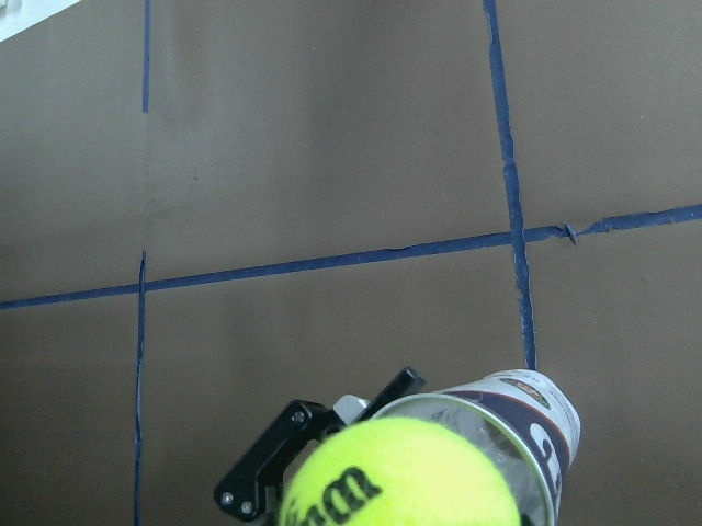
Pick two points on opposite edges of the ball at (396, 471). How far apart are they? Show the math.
Actual size ≈ 5.1 cm
Opposite edges: (297, 471), (498, 471)
Size in the image = 498 - 297 = 201 px
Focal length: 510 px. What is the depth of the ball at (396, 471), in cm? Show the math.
Distance = focal length · actual size / size in the image = 510 · 5.1 / 201 = 12.9 cm
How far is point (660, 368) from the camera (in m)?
0.336
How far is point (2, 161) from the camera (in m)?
0.716
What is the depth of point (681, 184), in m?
0.345
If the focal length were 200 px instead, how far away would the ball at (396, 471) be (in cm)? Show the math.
Distance = focal length · actual size / size in the image = 200 · 5.1 / 201 = 5.1 cm
